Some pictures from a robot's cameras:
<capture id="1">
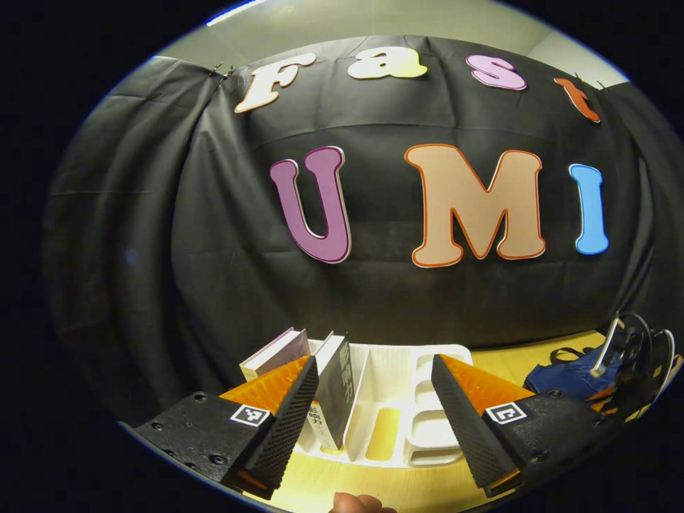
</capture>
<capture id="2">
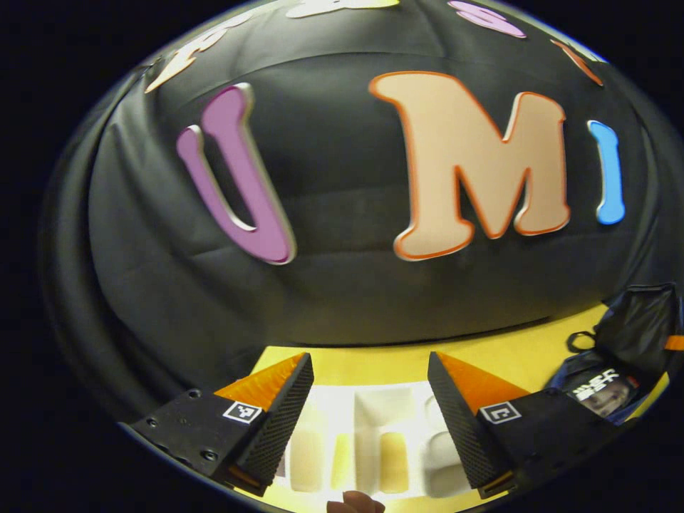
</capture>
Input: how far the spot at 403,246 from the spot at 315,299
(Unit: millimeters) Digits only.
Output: 209
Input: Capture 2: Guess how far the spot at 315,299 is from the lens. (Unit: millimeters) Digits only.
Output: 420
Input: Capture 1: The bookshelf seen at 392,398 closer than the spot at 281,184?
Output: yes
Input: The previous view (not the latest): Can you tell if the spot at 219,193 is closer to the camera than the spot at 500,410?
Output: no
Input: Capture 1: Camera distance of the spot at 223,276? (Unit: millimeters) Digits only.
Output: 654
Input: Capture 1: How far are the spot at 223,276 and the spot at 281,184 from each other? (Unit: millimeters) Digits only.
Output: 364
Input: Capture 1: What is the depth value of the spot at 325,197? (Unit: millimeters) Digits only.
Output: 479
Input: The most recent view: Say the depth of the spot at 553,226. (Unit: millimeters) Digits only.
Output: 255
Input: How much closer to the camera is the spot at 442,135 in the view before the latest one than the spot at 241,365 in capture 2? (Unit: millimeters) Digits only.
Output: 102
